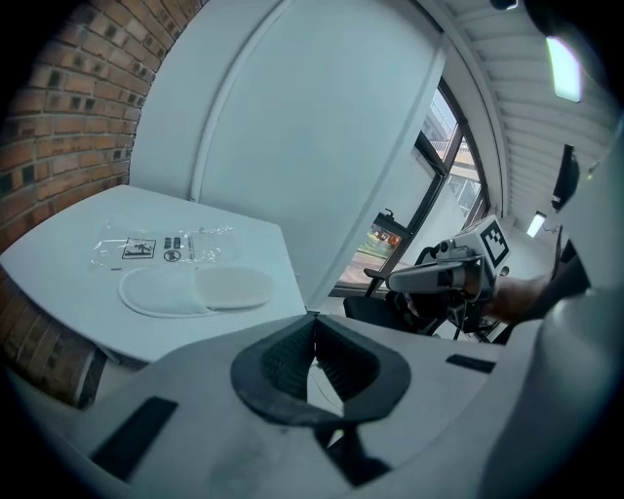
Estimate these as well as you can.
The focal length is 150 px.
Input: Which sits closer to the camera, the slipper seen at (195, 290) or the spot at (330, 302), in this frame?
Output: The slipper seen at (195, 290).
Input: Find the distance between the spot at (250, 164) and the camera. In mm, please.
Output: I'd estimate 589 mm.
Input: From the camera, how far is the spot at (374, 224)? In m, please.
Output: Approximately 1.416 m.
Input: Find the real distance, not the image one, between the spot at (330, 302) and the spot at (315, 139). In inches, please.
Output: They're about 60.8 in apart.
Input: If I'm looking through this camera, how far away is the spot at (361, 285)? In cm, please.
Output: That's 191.6 cm.
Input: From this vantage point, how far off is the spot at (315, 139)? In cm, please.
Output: Roughly 61.4 cm.
